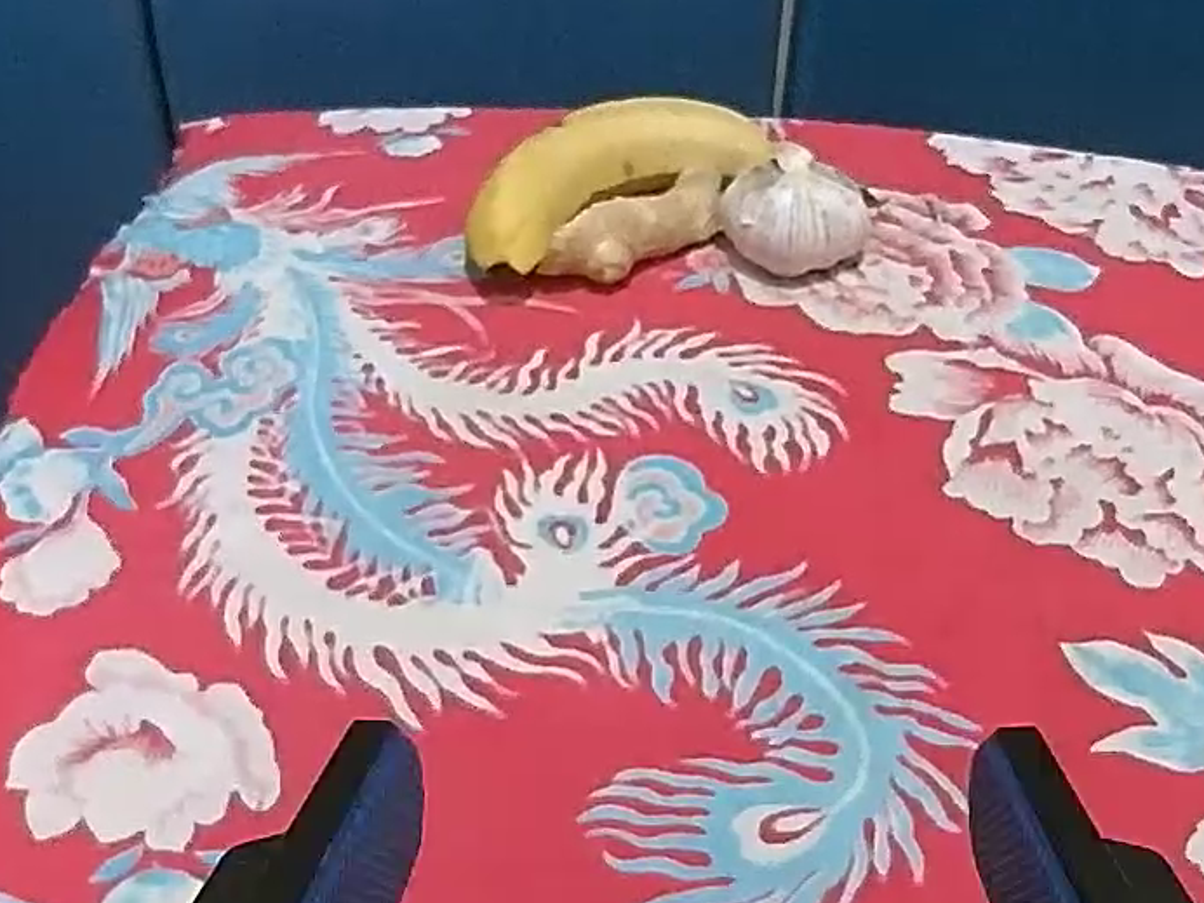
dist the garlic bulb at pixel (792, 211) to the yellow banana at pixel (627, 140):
8 cm
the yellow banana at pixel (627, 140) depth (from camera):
41 cm
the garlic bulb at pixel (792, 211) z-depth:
37 cm
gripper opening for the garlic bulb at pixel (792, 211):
5 cm
